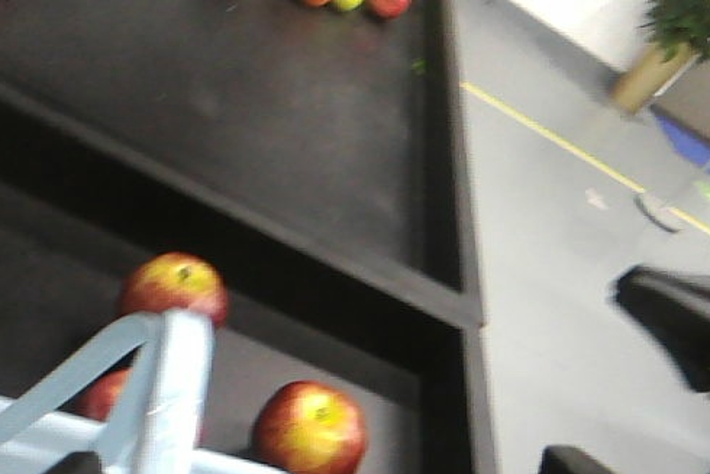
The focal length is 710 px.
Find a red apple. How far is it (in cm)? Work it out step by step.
Location: (307, 431)
Endpoints: (265, 405), (361, 459)
Apparent size = √((361 − 265)² + (459 − 405)²) = 110 px
Physical size ≈ 7.4 cm
Distance from the camera = focal length × physical size / apparent size = 710 × 7.4 / 110 = 47.8 cm
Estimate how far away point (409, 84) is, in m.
1.162
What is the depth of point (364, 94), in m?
1.043
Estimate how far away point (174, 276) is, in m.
0.490
